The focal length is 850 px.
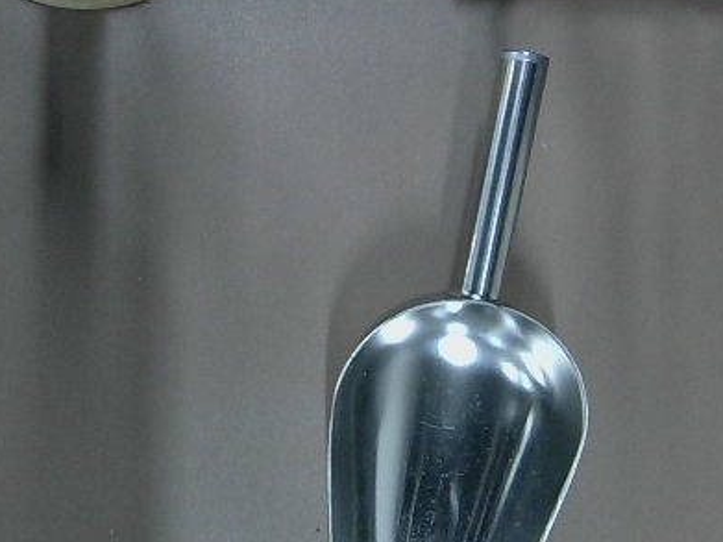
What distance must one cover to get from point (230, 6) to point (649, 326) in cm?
22.8

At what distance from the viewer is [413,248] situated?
37.1cm

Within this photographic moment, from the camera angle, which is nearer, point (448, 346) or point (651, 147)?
point (448, 346)

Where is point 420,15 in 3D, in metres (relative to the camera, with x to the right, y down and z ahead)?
(0.026, -0.111, 0.370)

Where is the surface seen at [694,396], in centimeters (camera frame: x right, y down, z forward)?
(14.2, 5.3, 38.5)

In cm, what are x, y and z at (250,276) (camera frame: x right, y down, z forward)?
(-4.8, 0.2, 36.5)

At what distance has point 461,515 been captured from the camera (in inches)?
13.94

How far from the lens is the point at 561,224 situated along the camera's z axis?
378 millimetres

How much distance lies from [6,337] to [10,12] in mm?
140

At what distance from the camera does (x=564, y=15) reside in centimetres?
37.6

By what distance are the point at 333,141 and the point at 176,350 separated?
11.2cm

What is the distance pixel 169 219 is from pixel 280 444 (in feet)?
0.352

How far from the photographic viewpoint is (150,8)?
359mm

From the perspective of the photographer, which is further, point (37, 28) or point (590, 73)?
point (590, 73)

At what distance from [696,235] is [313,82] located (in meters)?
0.179

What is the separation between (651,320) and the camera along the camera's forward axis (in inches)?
15.04

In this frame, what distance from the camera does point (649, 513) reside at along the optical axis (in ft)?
1.258

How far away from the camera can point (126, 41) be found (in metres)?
0.358

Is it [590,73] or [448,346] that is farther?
[590,73]

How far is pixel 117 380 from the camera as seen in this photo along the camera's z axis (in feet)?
1.181

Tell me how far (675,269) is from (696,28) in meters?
0.106
